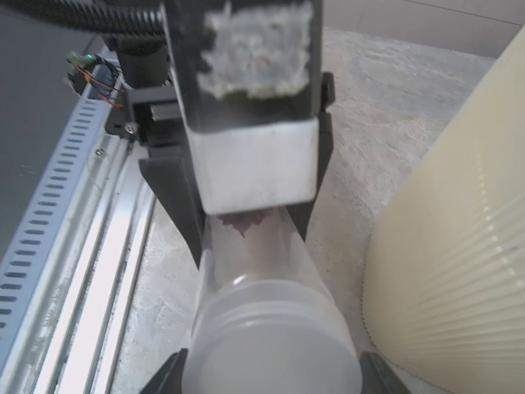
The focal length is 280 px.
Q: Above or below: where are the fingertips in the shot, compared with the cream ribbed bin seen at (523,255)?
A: In the shot, the fingertips are below the cream ribbed bin seen at (523,255).
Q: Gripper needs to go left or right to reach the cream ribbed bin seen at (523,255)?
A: From what I can see, right.
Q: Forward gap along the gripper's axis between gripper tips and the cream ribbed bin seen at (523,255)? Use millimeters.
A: Approximately 53 mm.
